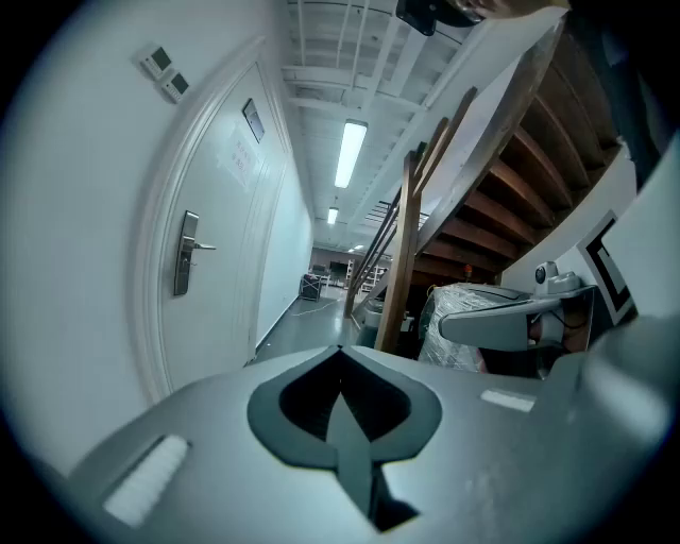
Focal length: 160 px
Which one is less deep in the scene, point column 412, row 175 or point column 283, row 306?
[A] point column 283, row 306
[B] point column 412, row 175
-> B
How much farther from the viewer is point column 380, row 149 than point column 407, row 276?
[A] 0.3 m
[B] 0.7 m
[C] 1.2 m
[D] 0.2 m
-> A
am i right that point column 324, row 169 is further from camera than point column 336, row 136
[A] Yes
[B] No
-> A
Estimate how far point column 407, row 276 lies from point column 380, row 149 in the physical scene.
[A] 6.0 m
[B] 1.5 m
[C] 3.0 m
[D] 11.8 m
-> B
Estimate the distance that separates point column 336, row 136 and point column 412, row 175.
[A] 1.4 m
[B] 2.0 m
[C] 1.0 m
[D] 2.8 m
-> C
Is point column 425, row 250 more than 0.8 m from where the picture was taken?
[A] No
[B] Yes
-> B
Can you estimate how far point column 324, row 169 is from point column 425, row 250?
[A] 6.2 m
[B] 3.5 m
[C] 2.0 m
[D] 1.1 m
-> C
